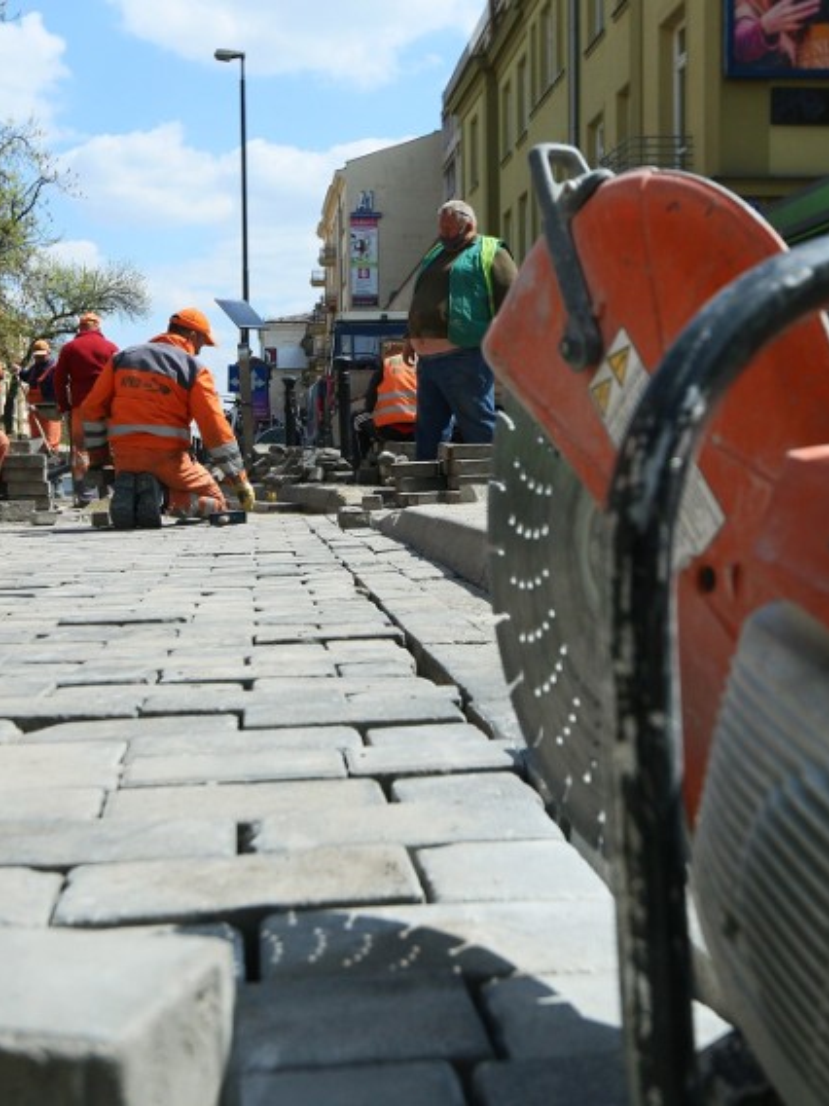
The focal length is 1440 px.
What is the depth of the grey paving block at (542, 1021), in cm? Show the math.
Edge pixels: (487, 1013), (619, 1003)
Physical size ≈ 15.7 cm
Size in the image = √((619 − 487)² + (1013 − 1003)²) = 132 px
Distance = focal length × physical size / size in the image = 1440 × 15.7 / 132 = 171.3 cm
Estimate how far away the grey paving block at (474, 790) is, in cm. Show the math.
Edge pixels: (390, 787), (533, 788)
Physical size ≈ 27.2 cm
Size in the image = √((533 − 390)² + (788 − 787)²) = 143 px
Distance = focal length × physical size / size in the image = 1440 × 27.2 / 143 = 273.9 cm
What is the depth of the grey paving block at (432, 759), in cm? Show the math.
Edge pixels: (346, 764), (519, 752)
Physical size ≈ 36.0 cm
Size in the image = √((519 − 346)² + (764 − 752)²) = 173 px
Distance = focal length × physical size / size in the image = 1440 × 36.0 / 173 = 299.7 cm
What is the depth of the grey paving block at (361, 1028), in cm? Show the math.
Edge pixels: (234, 1029), (479, 1015)
Physical size ≈ 28.9 cm
Size in the image = √((479 − 234)² + (1029 − 1015)²) = 245 px
Distance = focal length × physical size / size in the image = 1440 × 28.9 / 245 = 169.9 cm
